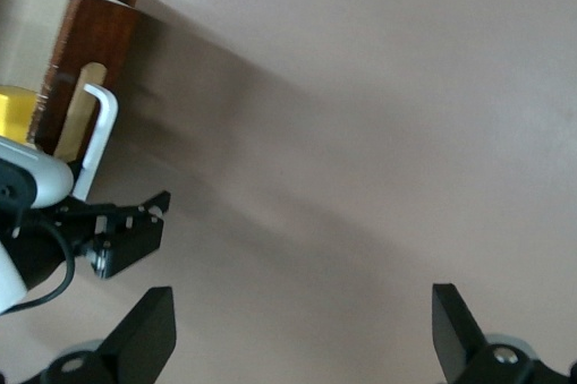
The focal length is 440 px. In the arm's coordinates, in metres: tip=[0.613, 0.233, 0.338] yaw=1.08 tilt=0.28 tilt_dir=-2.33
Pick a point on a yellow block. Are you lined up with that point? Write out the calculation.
Yellow block: at (2, 110)
Going straight down, the gripper lands at: (400, 173)
Error right in the picture ≈ -0.351 m
Error up in the picture ≈ 0.074 m
Picture right, in the arm's axes = (cos(yaw), sin(yaw)) = (cos(1.08), sin(1.08)) = (0.471, 0.882)
Picture up, in the arm's axes = (-sin(yaw), cos(yaw)) = (-0.882, 0.471)
Move = error right × picture right + error up × picture up = -0.351 × (0.471, 0.882) + 0.074 × (-0.882, 0.471) = (-0.231, -0.275) m
Target = tip + move = (0.613, 0.233) + (-0.231, -0.275) = (0.382, -0.042) m
Length of the move = √((-0.231)² + (-0.275)²) = 0.359 m
Lined up (within 0.02 m)? 0.359 ≥ 0.02, so no
